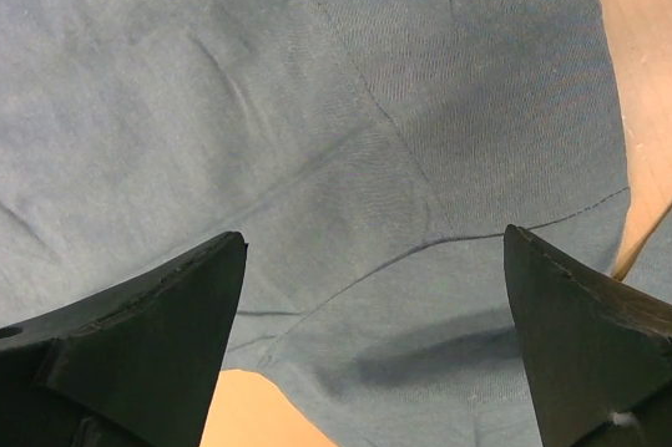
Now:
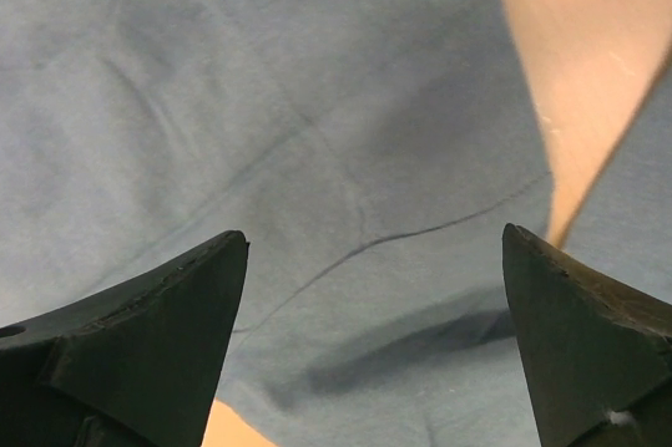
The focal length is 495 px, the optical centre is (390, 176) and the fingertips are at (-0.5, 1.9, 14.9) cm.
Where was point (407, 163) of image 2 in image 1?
[480, 165]
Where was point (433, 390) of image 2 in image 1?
[485, 395]
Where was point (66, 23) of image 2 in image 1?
[164, 1]
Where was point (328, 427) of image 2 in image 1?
[374, 418]
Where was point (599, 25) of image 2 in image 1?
out of view
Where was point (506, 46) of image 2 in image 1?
[598, 55]
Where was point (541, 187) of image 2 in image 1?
[617, 202]
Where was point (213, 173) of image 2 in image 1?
[286, 158]
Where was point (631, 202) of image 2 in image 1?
out of view
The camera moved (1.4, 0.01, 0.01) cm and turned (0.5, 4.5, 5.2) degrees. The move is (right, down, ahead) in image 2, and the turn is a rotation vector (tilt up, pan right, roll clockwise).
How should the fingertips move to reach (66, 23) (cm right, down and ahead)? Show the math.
In image 1: (164, 1)
Lens distortion: small, but there's too little parallax to triangulate reliably
Estimated depth ≈ 19.4 cm
Right of the camera ≈ -12.9 cm
Down from the camera ≈ -6.1 cm
From the fingertips = (right, down, depth) − fingertips = (-12.9, -6.1, 19.4) − (-0.5, 1.9, 14.9) = (-12.4, -8.0, 4.5) cm
Between the fingers? no
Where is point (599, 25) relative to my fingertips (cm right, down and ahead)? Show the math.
In image 1: out of view, so can't triangulate
Estimated depth ≈ 18.0 cm
Right of the camera = (x − centre x) × depth ÷ focal length = (599 − 390) × 18.0 ÷ 495 = 7.6 cm
Down from the camera = (y − centre y) × depth ÷ focal length = (25 − 176) × 18.0 ÷ 495 = -5.5 cm
From the fingertips = (right, down, depth) − fingertips = (7.6, -5.5, 18.0) − (-0.5, 1.9, 14.9) = (8.1, -7.4, 3.1) cm
Between the fingers? no
